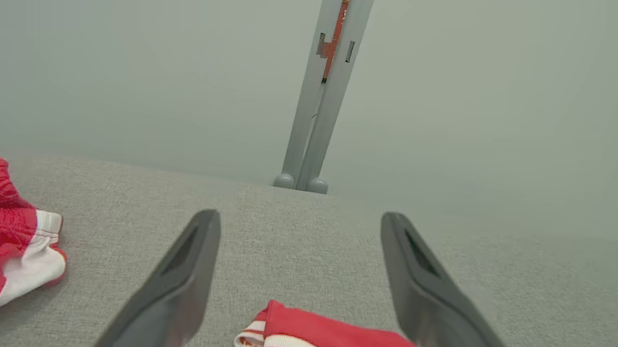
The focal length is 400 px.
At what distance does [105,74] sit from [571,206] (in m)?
0.999

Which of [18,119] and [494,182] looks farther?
[494,182]

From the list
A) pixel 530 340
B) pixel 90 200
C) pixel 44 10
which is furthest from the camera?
pixel 44 10

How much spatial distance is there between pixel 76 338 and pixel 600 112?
962 mm

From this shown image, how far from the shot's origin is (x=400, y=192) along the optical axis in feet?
2.688

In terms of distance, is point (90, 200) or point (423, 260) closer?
point (423, 260)

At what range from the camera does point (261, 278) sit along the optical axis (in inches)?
10.94

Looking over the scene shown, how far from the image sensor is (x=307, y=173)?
0.769m

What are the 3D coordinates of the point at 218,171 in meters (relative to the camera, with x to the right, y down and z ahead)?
(-0.167, -0.004, 0.726)

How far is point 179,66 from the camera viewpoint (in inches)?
24.97

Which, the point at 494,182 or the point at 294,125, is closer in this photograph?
the point at 294,125

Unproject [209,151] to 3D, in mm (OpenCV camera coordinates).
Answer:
(-180, -39, 707)

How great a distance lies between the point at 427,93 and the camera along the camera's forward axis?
733mm

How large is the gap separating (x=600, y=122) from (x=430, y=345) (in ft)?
3.122

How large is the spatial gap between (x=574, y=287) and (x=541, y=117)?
1.646 feet

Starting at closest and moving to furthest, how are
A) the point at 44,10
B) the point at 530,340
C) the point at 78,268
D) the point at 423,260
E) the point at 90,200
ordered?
the point at 423,260
the point at 78,268
the point at 530,340
the point at 90,200
the point at 44,10

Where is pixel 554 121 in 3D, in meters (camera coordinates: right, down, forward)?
(0.486, -0.102, 0.802)

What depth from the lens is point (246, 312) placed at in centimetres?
24.6

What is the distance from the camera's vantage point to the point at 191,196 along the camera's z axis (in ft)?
1.177

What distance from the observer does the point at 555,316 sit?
13.04 inches

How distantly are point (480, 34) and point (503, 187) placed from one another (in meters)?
0.335

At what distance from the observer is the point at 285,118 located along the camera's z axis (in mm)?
707

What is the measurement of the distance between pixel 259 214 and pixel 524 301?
0.244 m
